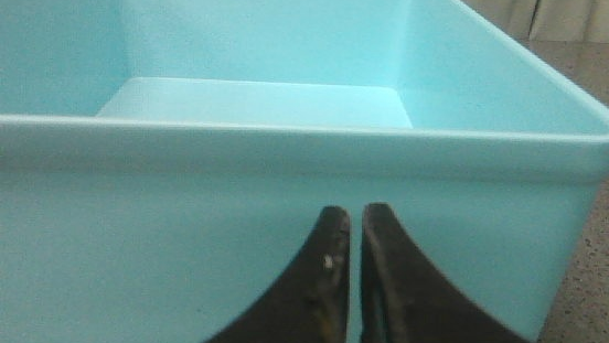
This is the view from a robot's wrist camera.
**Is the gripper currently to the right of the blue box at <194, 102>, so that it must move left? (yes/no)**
yes

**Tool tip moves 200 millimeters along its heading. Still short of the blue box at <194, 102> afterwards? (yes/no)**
yes

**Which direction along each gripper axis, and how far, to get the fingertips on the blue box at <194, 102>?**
left by 116 millimeters / down by 63 millimeters / forward by 296 millimeters

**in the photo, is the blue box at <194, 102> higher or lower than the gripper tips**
higher

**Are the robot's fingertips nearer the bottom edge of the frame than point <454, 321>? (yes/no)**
no

